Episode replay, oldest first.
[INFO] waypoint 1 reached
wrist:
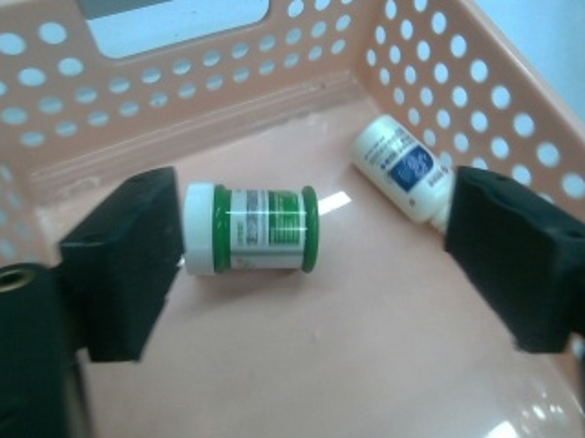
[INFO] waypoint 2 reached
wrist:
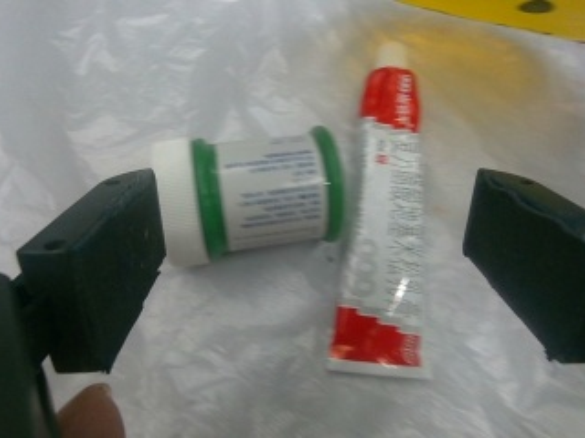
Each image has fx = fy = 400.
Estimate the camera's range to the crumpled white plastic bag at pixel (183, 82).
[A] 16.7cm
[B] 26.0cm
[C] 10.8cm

[A]

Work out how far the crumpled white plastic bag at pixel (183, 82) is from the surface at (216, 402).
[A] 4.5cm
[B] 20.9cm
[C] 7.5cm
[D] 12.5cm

[D]

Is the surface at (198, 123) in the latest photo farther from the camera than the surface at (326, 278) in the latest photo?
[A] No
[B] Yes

[B]

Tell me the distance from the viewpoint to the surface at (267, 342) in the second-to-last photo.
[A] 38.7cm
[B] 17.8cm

[B]

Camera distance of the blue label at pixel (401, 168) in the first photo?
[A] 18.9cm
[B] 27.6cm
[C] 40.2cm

[A]

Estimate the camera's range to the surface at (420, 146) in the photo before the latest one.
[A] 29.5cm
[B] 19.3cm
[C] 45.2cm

[B]

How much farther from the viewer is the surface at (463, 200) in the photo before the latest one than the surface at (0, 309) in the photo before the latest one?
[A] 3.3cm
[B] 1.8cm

[A]

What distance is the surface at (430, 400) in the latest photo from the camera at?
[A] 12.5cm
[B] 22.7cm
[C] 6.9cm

[A]

